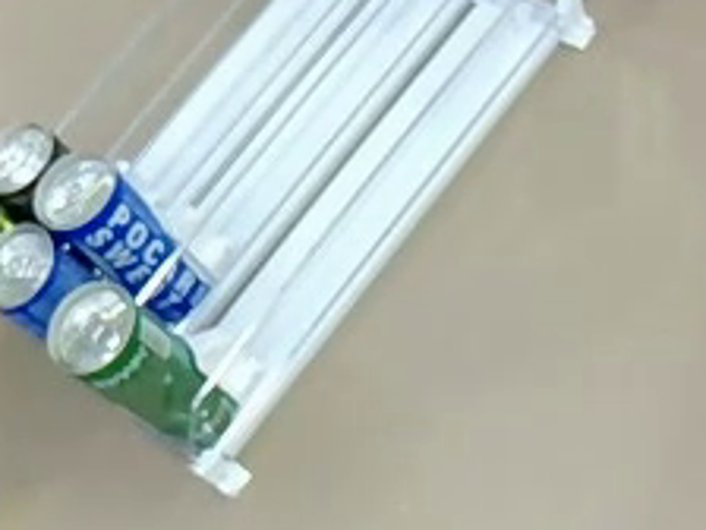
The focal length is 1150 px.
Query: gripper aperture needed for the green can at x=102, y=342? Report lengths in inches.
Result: ~1.9 in
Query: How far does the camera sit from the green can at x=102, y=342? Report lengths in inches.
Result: ~22.9 in
